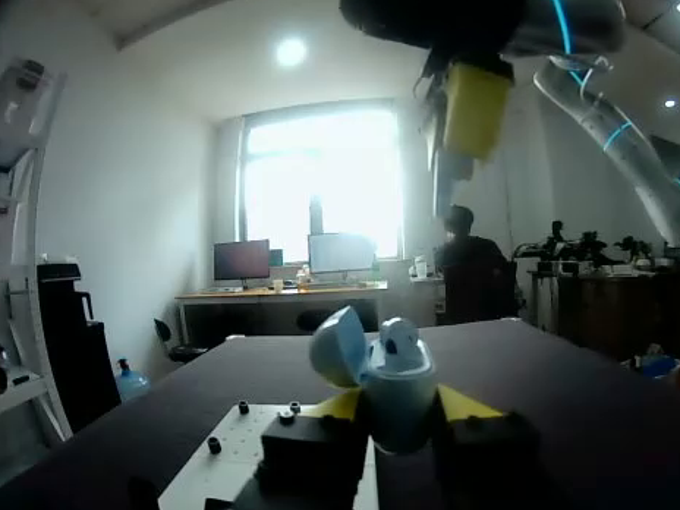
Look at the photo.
Is the separation between the point at (x=345, y=195) and the camera under 6.1 meters?
Answer: Yes.
How much distance separates the camera from the case at (x=397, y=386)?
Answer: The case at (x=397, y=386) appears at a camera distance of 0.10 meters.
The point at (x=589, y=411) is how far from the camera?
Answer: The point at (x=589, y=411) is at a depth of 0.19 meters.
